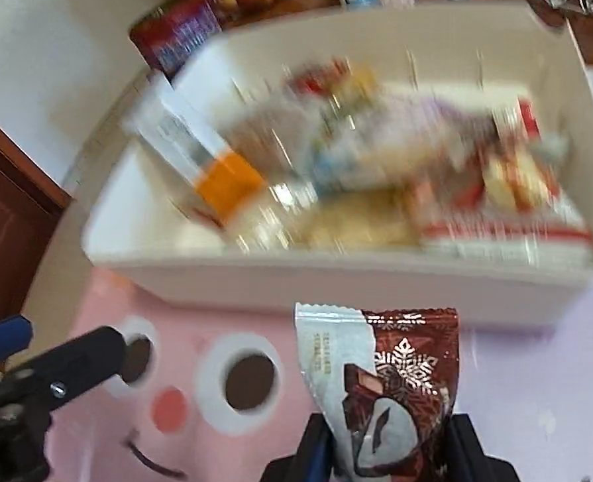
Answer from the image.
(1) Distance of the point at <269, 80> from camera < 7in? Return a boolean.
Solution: False
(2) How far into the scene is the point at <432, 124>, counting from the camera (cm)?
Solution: Around 19.6cm.
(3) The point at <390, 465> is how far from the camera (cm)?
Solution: Around 9.3cm.
